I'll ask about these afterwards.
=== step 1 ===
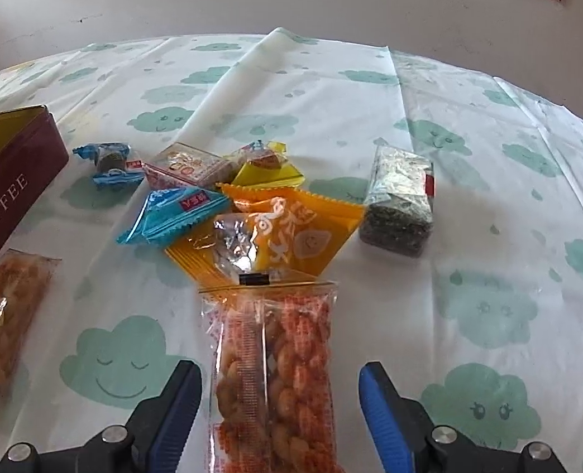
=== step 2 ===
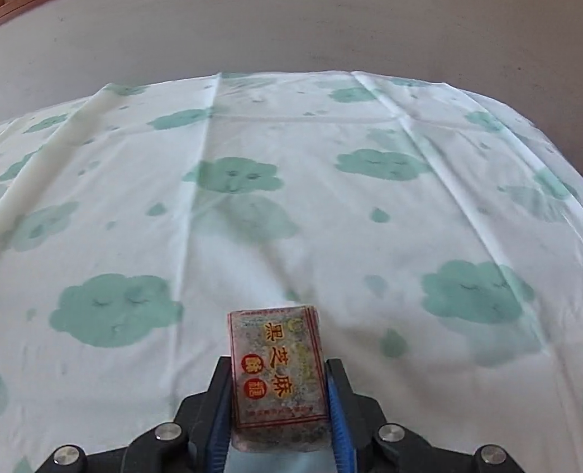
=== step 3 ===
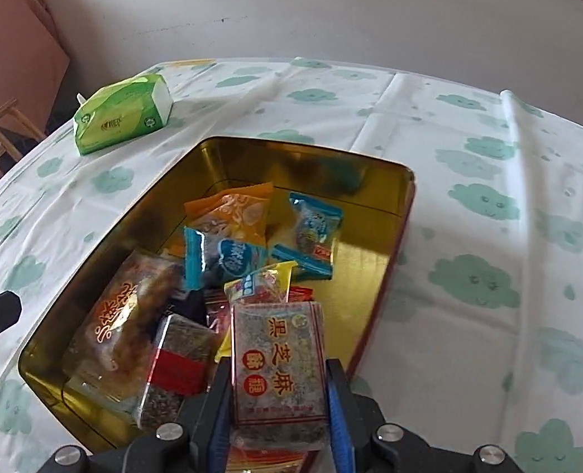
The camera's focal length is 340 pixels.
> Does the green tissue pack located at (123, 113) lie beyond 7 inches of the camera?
Yes
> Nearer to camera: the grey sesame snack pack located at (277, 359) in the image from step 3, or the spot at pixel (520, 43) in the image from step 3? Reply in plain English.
The grey sesame snack pack located at (277, 359) in the image from step 3, I think.
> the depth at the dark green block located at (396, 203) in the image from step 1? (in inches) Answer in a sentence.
It's 6.4 inches away.
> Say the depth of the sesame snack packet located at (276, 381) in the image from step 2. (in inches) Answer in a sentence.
It's about 4.0 inches away.
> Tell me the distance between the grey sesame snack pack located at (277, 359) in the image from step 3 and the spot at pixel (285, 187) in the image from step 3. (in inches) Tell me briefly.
Somewhere around 8.0 inches.
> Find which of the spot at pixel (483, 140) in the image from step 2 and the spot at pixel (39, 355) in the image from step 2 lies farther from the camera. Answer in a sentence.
The spot at pixel (483, 140) in the image from step 2 is further.
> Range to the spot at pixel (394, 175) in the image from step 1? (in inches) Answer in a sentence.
I'd say 7.0 inches.
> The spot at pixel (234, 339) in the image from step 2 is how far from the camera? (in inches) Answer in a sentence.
I'd say 4.4 inches.
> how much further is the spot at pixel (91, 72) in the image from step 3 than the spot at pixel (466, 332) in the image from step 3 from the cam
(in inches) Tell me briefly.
Roughly 61.6 inches.
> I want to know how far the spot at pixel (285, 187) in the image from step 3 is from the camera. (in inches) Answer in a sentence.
I'd say 11.5 inches.
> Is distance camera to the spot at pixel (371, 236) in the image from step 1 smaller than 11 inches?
Yes
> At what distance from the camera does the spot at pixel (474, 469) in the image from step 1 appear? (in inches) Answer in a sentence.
It's roughly 2.2 inches from the lens.
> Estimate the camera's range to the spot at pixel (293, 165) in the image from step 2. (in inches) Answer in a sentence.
The depth is 9.5 inches.
